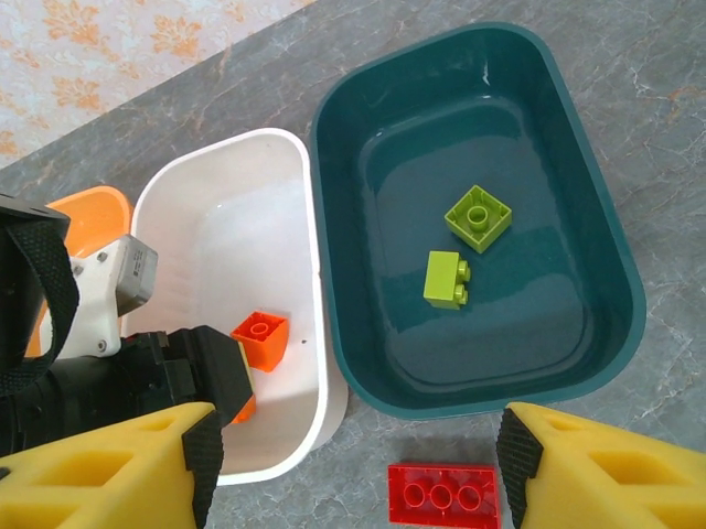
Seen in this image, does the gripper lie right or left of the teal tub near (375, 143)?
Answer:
left
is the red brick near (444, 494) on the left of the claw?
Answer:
no
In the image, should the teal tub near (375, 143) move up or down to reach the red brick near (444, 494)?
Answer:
down
